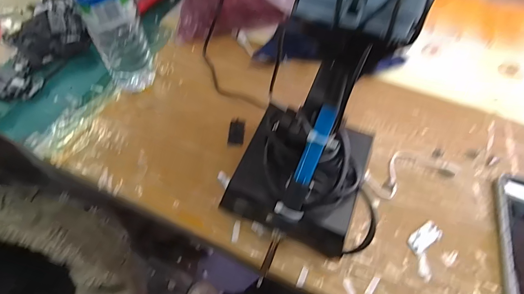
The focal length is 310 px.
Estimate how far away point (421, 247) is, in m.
0.32
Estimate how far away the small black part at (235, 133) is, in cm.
40.9
